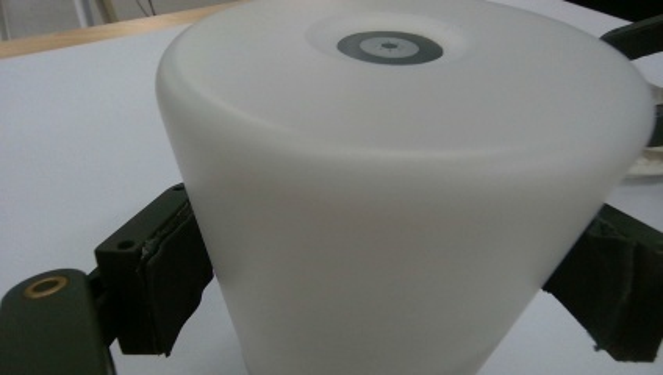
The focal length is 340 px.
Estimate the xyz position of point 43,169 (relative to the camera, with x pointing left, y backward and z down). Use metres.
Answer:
(0.175, -0.204, -0.011)

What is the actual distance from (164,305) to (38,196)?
7.02 inches

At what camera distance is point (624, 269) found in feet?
0.21

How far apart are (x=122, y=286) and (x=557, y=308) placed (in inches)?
7.12

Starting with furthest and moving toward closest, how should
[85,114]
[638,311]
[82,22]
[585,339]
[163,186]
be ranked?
[82,22] → [85,114] → [163,186] → [585,339] → [638,311]

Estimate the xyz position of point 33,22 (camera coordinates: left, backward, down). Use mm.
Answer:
(1494, -1693, -829)

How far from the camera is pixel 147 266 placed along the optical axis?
66 millimetres

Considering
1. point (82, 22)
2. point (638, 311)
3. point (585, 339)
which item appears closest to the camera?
point (638, 311)

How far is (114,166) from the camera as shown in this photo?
0.21m

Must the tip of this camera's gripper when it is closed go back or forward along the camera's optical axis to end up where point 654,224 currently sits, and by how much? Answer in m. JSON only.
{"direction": "forward", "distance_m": 0.088}

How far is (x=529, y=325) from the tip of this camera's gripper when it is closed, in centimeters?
10.7

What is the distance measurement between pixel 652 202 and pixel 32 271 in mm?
351

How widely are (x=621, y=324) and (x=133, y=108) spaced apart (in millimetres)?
286

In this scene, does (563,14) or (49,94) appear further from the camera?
(563,14)

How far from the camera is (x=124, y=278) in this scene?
2.58 inches

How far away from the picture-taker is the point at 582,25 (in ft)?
1.31

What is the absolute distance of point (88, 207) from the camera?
0.614 feet

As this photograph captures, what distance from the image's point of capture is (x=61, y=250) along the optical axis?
0.17 m

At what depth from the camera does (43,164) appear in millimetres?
207

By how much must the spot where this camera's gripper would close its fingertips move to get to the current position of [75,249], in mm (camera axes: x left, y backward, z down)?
(138, -56, 24)

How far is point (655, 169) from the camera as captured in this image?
22.4 cm

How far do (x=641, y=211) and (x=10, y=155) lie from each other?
0.39 metres

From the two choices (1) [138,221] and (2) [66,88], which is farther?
(2) [66,88]

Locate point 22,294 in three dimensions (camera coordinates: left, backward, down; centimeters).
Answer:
(5.6, -6.1, 1.9)

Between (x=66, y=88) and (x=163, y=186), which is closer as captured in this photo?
(x=163, y=186)

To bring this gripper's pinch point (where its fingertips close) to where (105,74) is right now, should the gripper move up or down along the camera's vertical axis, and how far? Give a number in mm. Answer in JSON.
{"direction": "up", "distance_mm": 101}
